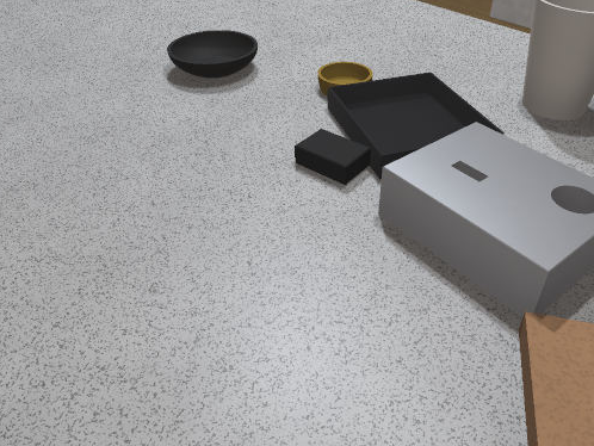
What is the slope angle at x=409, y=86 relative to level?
~90 deg
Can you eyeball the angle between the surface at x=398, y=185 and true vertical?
~1 deg
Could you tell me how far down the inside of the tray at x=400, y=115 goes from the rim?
~2 centimeters
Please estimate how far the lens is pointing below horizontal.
~40 deg
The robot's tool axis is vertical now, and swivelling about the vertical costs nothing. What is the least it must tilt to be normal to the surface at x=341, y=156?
~1 deg
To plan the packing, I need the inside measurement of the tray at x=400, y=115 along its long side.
~11 centimeters
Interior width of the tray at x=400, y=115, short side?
~9 centimeters
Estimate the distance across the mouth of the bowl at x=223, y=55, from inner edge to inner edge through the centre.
~8 centimeters
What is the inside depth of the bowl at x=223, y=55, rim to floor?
~2 centimeters
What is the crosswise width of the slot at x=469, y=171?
~1 centimeter
